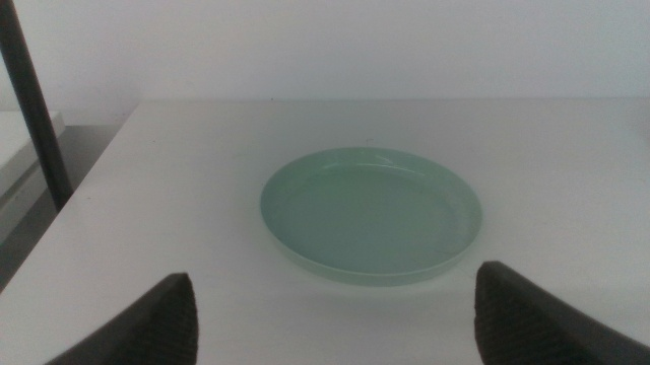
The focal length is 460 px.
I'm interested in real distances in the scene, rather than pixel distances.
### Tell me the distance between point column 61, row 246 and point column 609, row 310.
40.6 centimeters

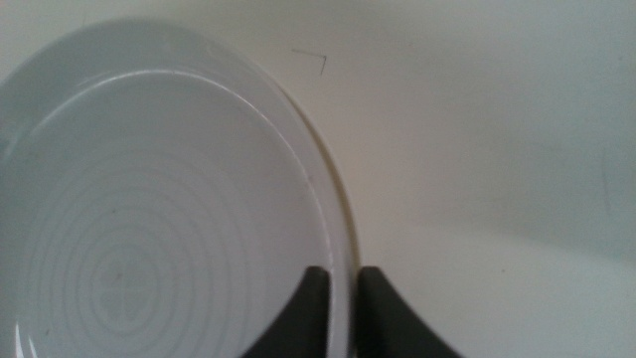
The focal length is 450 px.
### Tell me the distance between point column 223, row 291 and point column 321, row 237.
4.6 centimeters

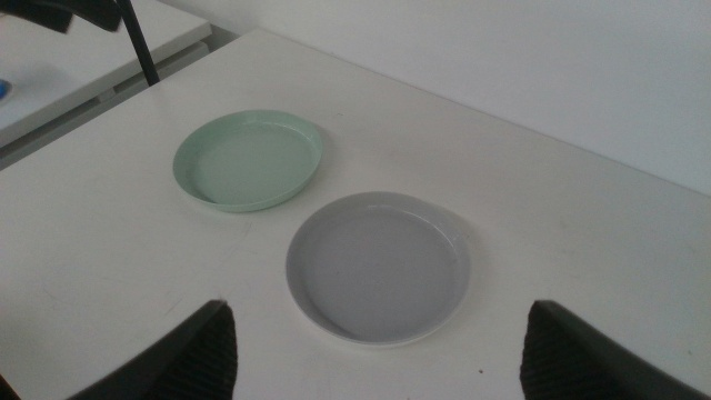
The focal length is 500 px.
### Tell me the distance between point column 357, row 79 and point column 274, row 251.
32.6 centimeters

